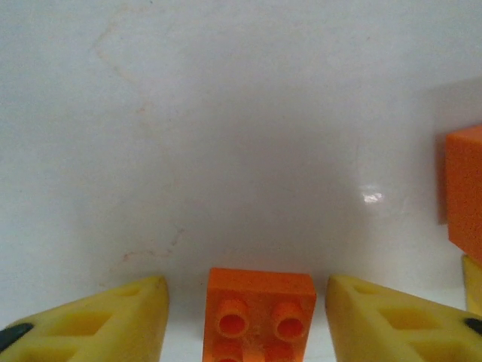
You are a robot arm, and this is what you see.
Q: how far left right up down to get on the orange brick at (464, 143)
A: right 52 mm, up 49 mm
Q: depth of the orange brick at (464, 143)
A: 71 mm
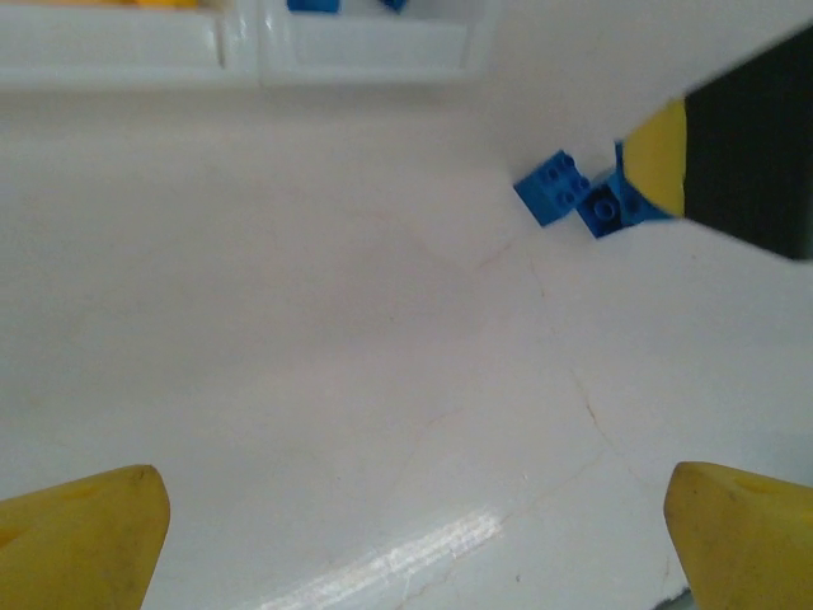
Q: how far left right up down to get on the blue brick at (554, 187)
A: right 82 mm, up 8 mm
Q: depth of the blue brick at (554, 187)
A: 287 mm
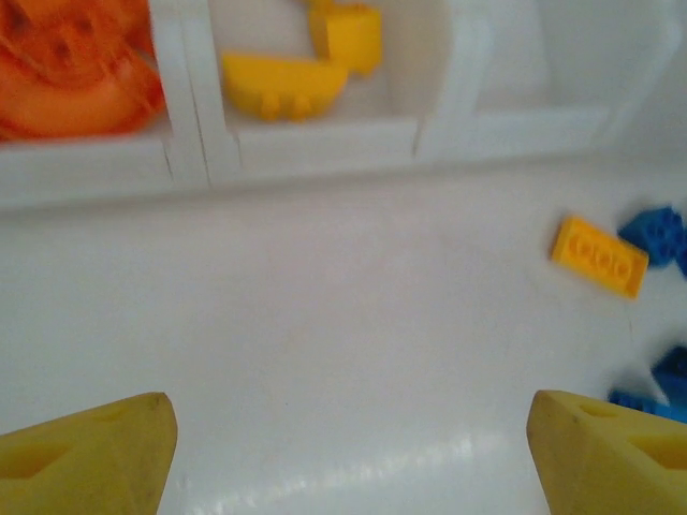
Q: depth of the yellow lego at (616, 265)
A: 276 mm
